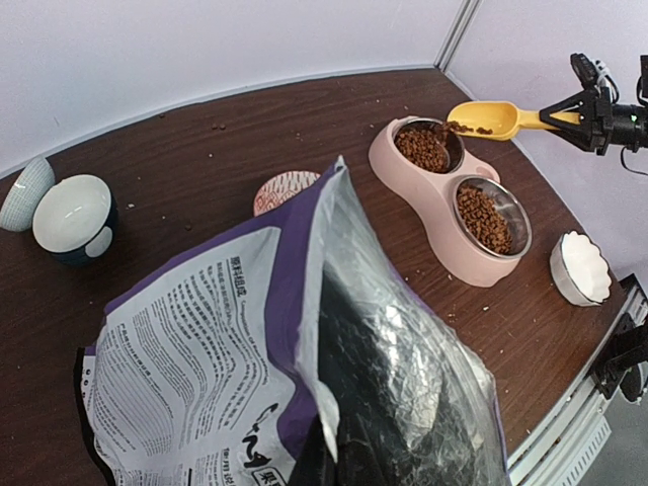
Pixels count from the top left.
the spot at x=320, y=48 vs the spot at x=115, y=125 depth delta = 4.7 inches
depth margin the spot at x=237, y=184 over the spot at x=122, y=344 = 11.0 inches
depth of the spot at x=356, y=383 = 4.1 inches
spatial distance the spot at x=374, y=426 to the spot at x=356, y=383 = 0.6 inches
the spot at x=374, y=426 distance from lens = 3.8 inches
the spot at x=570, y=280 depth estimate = 17.6 inches
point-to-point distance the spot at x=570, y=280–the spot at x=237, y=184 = 20.7 inches
